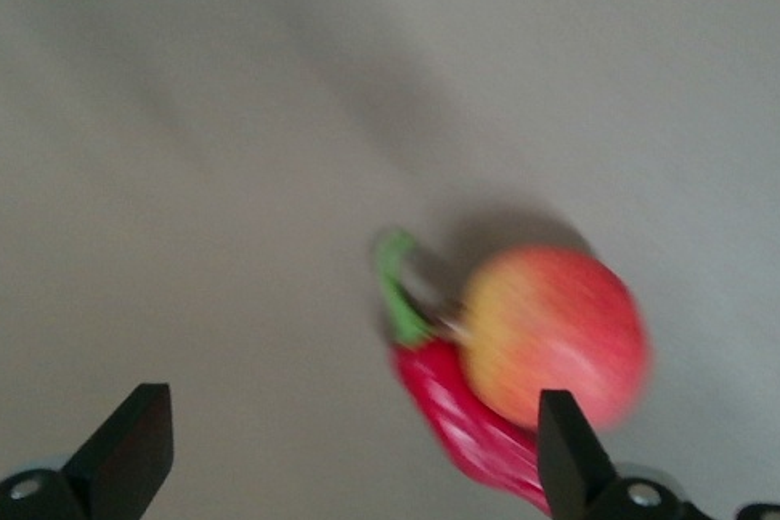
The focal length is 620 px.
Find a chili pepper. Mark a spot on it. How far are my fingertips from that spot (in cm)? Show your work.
Where the fingertips would meet: at (356, 425), depth ≈ 16.4 cm
Chili pepper: at (491, 448), depth ≈ 28.3 cm
Ahead = object depth - fingertip depth = 28.3 - 16.4 = 11.9 cm
Right of the fingertips ≈ 5.5 cm
Down from the fingertips ≈ 5.6 cm
Distance = √(ahead² + right² + down²) = √(11.9² + 5.5² + 5.6²) = 14.3 cm
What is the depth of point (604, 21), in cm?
26.9
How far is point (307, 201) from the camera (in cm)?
30.4
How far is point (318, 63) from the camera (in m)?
0.289
